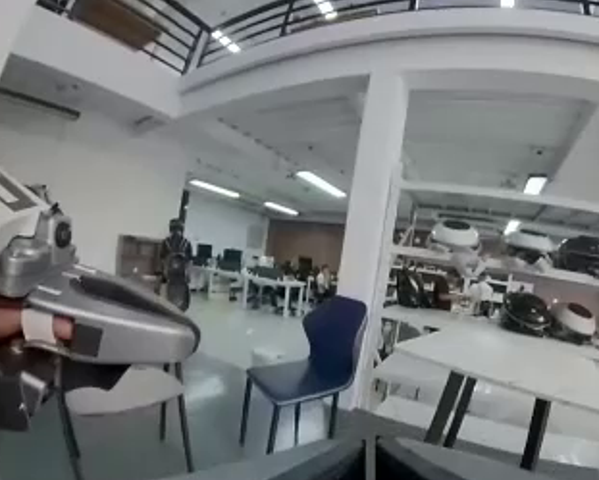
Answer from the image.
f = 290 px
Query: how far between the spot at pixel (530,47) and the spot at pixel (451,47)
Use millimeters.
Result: About 486 mm
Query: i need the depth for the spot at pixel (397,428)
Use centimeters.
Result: About 159.7 cm
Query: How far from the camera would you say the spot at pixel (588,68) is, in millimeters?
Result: About 1088 mm
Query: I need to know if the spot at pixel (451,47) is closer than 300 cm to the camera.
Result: Yes
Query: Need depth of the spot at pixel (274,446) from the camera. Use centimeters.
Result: About 143.2 cm
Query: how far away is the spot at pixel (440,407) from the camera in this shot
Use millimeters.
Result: About 837 mm
